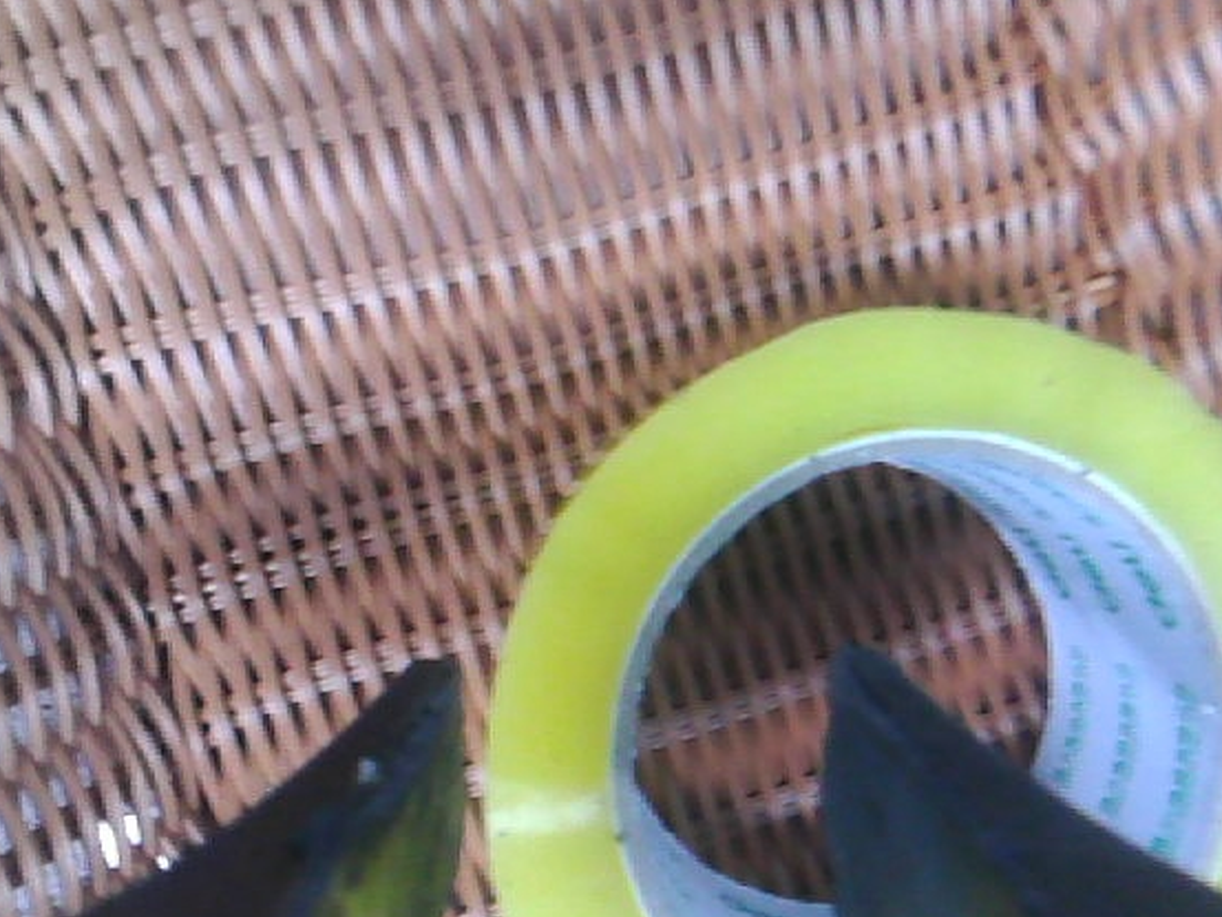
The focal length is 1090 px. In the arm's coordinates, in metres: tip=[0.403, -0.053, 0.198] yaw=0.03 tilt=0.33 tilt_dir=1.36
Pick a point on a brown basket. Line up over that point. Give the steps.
Brown basket: pixel (314, 277)
Where the gripper would land: (623, 738)
Error right in the picture ≈ -0.049 m
Error up in the picture ≈ 0.061 m
Picture right, in the arm's axes = (cos(yaw), sin(yaw)) = (cos(0.03), sin(0.03)) = (1.000, 0.030)
Picture up, in the arm's axes = (-sin(yaw), cos(yaw)) = (-0.030, 1.000)
Move = error right × picture right + error up × picture up = -0.049 × (1.000, 0.030) + 0.061 × (-0.030, 1.000) = (-0.051, 0.060) m
Goal = tip + move = (0.403, -0.053) + (-0.051, 0.060) = (0.352, 0.007) m
Length of the move = √((-0.051)² + 0.060²) = 0.079 m
Lined up to begin with (within 0.02 m)? 0.079 ≥ 0.02, so no
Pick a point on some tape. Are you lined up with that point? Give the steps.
Tape: pixel (1198, 708)
Where the gripper would land: (623, 738)
Error right in the picture ≈ 0.077 m
Error up in the picture ≈ 0.004 m
Picture right, in the arm's axes = (cos(yaw), sin(yaw)) = (cos(0.03), sin(0.03)) = (1.000, 0.030)
Picture up, in the arm's axes = (-sin(yaw), cos(yaw)) = (-0.030, 1.000)
Move = error right × picture right + error up × picture up = 0.077 × (1.000, 0.030) + 0.004 × (-0.030, 1.000) = (0.077, 0.006) m
Goal = tip + move = (0.403, -0.053) + (0.077, 0.006) = (0.480, -0.047) m
Length of the move = √(0.077² + 0.006²) = 0.077 m
Lined up (within 0.02 m)? 0.077 ≥ 0.02, so no
